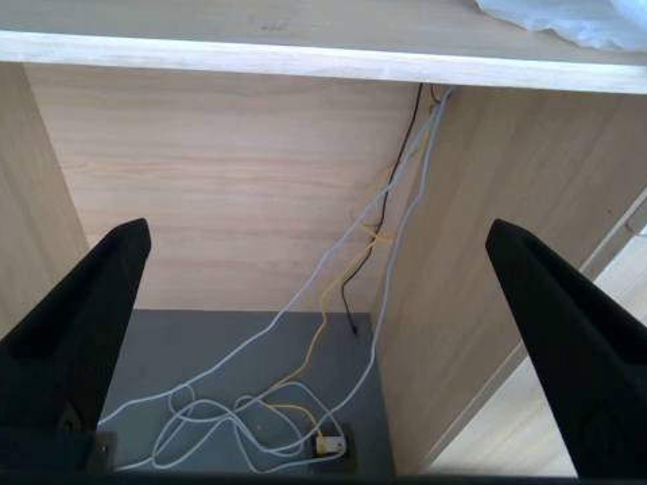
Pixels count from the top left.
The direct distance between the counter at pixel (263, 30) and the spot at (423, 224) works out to 684 millimetres.
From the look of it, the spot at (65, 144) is 857 millimetres from the camera.
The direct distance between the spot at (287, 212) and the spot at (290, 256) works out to 149 millimetres.
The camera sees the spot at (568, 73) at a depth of 281 millimetres.
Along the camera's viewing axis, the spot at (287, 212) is 1026 millimetres out.
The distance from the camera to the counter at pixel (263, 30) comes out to 274 millimetres.
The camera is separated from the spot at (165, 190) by 956 millimetres.
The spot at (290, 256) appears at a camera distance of 1131 millimetres.
